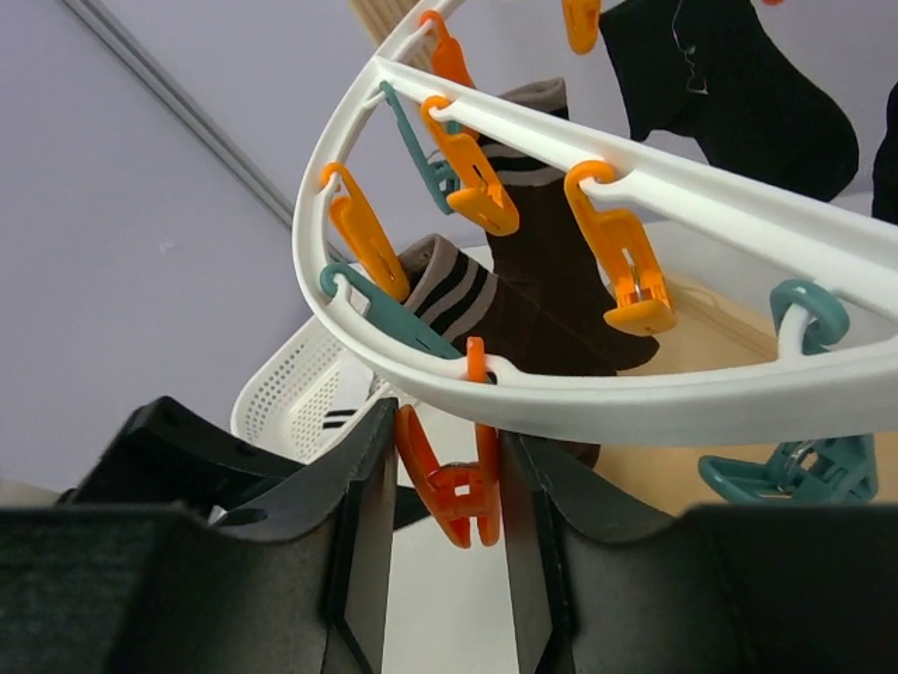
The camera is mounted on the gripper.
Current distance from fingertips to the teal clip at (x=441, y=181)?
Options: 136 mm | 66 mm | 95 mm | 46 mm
136 mm
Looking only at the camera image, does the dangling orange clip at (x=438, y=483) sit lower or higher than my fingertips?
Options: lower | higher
lower
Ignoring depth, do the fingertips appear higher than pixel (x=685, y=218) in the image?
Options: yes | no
no
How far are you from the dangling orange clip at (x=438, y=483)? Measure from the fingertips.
20 mm
